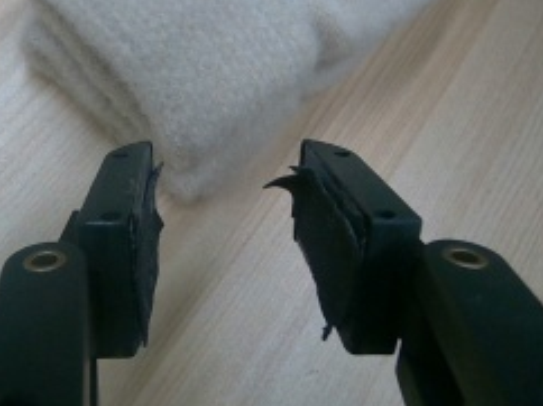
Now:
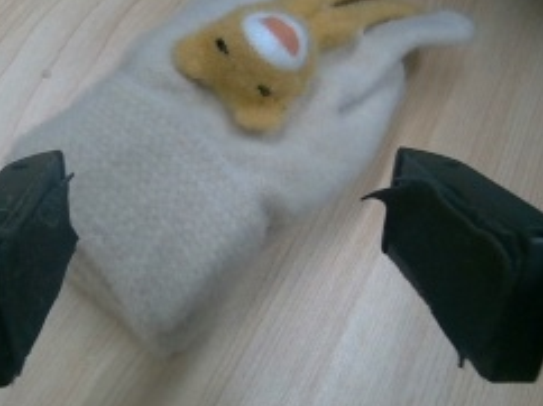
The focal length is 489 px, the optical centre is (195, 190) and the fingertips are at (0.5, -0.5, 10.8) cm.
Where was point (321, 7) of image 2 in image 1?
out of view
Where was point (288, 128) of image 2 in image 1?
out of view
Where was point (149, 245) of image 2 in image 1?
[183, 57]
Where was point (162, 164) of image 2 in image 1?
out of view
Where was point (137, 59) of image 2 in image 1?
out of view
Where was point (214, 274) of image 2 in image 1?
[256, 96]
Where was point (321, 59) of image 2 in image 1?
out of view
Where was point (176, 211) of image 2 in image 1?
[215, 22]
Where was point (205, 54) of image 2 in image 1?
out of view
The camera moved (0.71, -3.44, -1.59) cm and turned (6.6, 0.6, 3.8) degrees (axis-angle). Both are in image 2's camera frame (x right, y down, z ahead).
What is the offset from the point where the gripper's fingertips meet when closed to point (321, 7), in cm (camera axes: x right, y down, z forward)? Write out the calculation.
Same point in image 1: out of view, so can't triangulate
Depth by eye ~ 18.3 cm
Right of the camera = (x - centre x) * depth / focal length = (321 - 195) * 18.3 / 489 = 4.7 cm
Down from the camera = (y - centre y) * depth / focal length = (7 - 190) * 18.3 / 489 = -6.8 cm
Offset = (right, down, depth) - fingertips = (4.7, -6.8, 18.3) - (0.5, -0.5, 10.8) = (4.2, -6.3, 7.5) cm
Between the fingers? no
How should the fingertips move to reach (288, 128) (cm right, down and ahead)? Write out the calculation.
Same point in image 1: out of view, so can't triangulate
Depth by eye ~ 16.1 cm
Right of the camera = (x - centre x) * depth / focal length = (288 - 195) * 16.1 / 489 = 3.1 cm
Down from the camera = (y - centre y) * depth / focal length = (128 - 190) * 16.1 / 489 = -2.0 cm
Offset = (right, down, depth) - fingertips = (3.1, -2.0, 16.1) - (0.5, -0.5, 10.8) = (2.6, -1.5, 5.3) cm
Between the fingers? no
